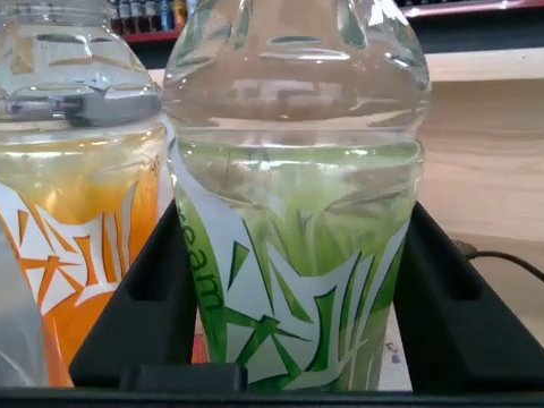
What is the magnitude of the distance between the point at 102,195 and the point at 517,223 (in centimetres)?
38.5

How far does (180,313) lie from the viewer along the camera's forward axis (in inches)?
3.11

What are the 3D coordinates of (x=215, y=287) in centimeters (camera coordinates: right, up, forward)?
(-1.3, -1.9, 8.3)

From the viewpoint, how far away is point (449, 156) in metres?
0.363

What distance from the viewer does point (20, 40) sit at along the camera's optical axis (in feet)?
0.370

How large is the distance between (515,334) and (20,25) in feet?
0.508

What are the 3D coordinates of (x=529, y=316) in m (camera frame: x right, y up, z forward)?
(0.181, -0.079, 0.260)

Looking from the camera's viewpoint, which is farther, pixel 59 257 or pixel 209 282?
pixel 59 257

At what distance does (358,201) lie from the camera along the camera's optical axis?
0.076 m

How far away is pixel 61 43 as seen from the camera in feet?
0.377

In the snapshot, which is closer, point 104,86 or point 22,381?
point 104,86

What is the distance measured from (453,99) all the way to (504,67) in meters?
0.105

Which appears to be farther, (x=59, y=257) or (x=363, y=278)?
(x=59, y=257)

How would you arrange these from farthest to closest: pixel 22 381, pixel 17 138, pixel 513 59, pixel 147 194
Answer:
pixel 513 59, pixel 22 381, pixel 147 194, pixel 17 138

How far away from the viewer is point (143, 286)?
8.3 centimetres

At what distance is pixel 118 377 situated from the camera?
0.062 m

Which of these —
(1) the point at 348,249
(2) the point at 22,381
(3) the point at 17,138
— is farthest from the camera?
(2) the point at 22,381

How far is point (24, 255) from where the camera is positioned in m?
0.123

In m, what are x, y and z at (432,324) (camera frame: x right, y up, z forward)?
(0.033, -0.025, 0.076)

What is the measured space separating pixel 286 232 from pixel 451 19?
69.28 inches

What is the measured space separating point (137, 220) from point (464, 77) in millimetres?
231

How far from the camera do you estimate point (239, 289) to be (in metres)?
0.081
